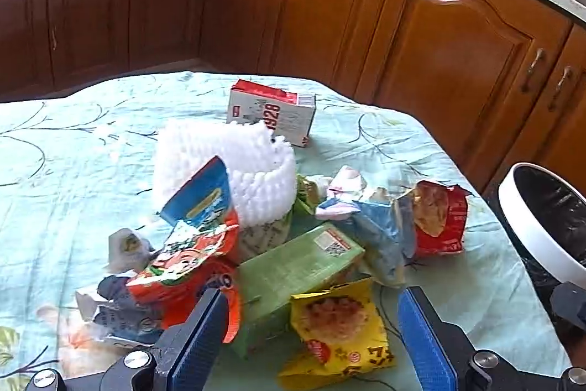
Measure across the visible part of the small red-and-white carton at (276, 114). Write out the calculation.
Physical size ≈ 8.5 cm
Endpoints: (228, 103), (312, 122)
Size in the image = √((312 − 228)² + (122 − 103)²) = 86 px
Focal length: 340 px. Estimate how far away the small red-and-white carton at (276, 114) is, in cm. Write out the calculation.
Depth = focal length × physical size / size in the image = 340 × 8.5 / 86 = 33.6 cm
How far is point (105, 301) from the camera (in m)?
0.153
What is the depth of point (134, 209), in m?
0.239
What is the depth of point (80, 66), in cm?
110.1
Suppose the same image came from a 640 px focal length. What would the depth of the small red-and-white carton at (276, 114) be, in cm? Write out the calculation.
Depth = focal length × physical size / size in the image = 640 × 8.5 / 86 = 63.3 cm
